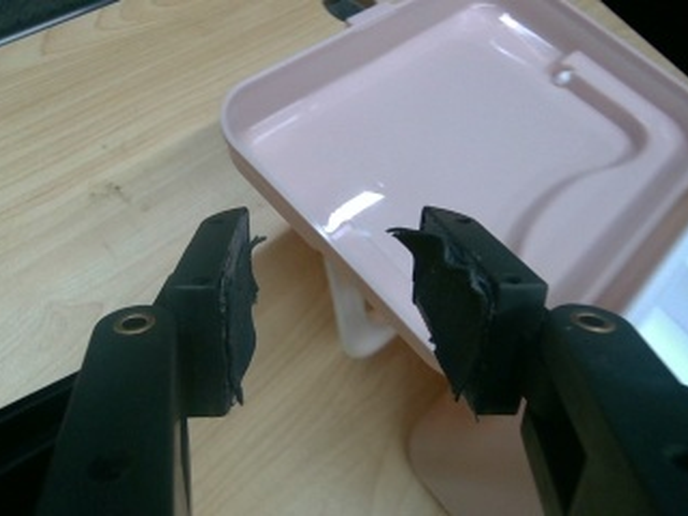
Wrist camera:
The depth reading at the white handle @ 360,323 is 28 centimeters.
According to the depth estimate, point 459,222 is 10 centimeters from the camera.
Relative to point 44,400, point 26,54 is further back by 22 centimeters.
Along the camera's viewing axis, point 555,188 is 25 centimeters out.
